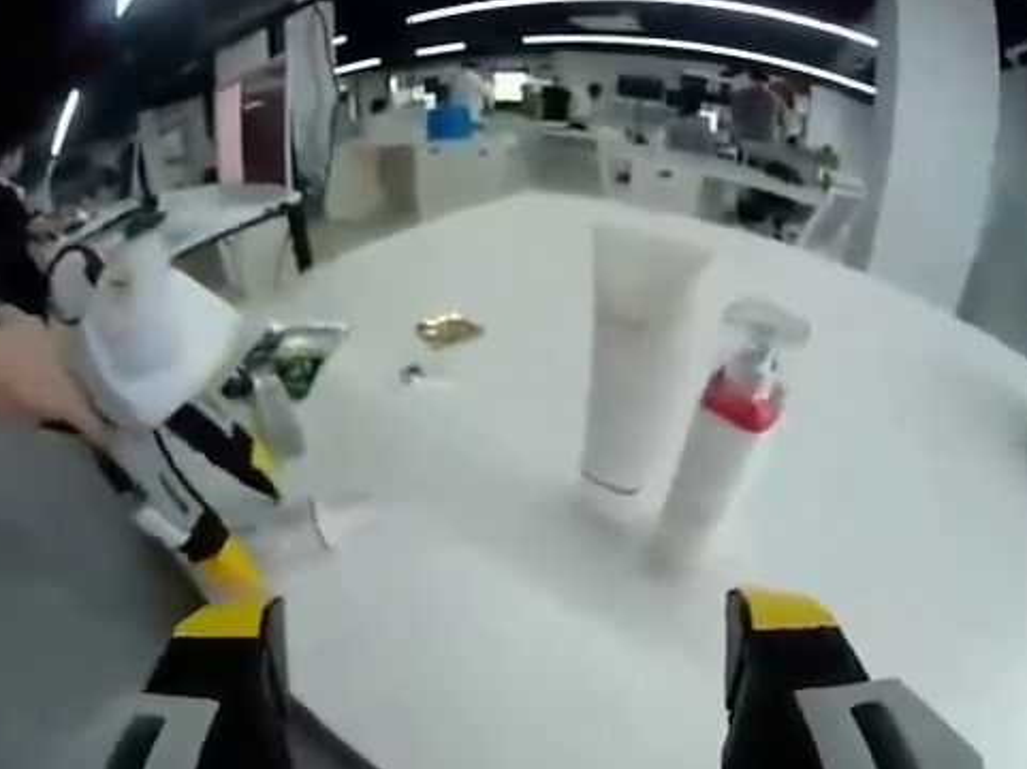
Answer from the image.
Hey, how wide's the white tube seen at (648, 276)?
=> I'd put it at 5.0 cm.
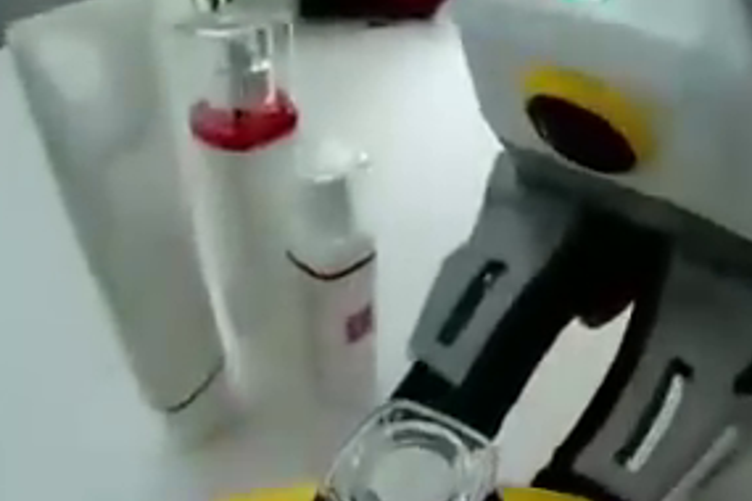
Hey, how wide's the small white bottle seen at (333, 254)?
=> I'd put it at 3.0 cm.
